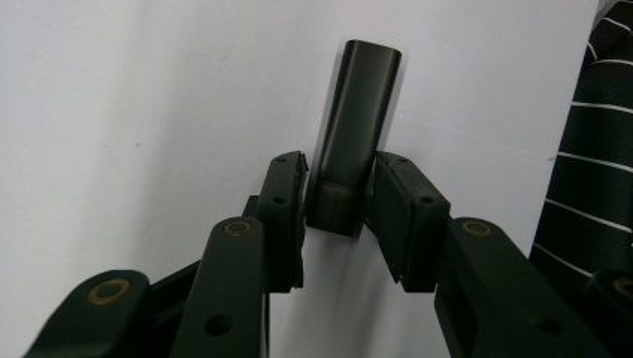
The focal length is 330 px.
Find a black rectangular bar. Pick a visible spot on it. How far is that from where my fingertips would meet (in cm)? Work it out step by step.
Where the fingertips would meet: at (345, 184), depth ≈ 11.2 cm
Black rectangular bar: at (370, 63), depth ≈ 9.3 cm
Forward = object depth − fingertip depth = 9.3 − 11.2 = -1.9 cm
Right of the fingertips ≈ 0.6 cm
Down from the fingertips ≈ -3.5 cm
Total distance = √(forward² + right² + down²) = √((-1.9)² + 0.6² + (-3.5)²) = 4.0 cm
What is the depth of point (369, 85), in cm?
9.4
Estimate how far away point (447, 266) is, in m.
0.07
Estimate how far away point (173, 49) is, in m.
0.11
